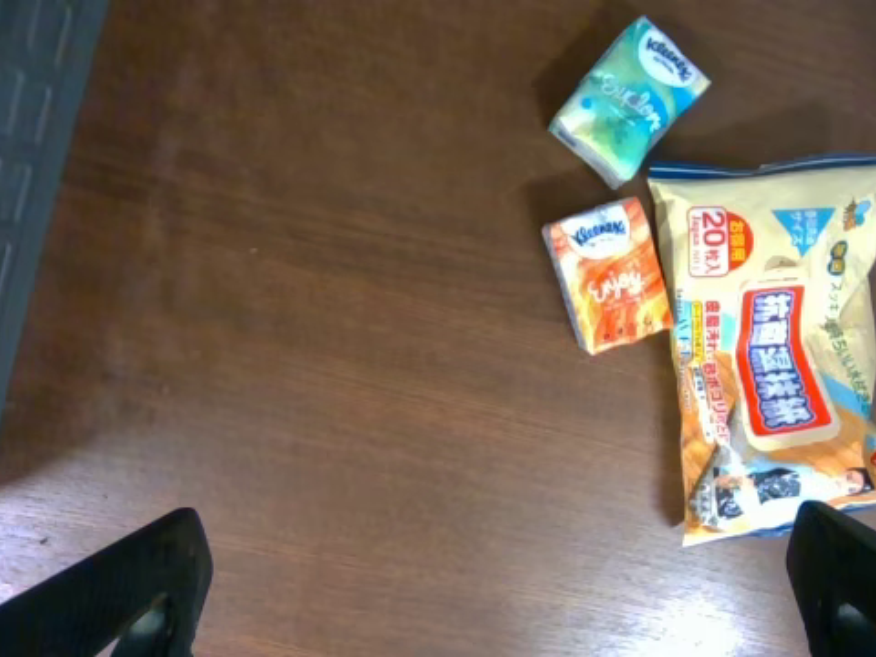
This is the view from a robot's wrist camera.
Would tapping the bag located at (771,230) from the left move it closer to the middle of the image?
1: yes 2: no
2
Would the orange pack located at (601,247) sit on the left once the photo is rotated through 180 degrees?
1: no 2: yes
2
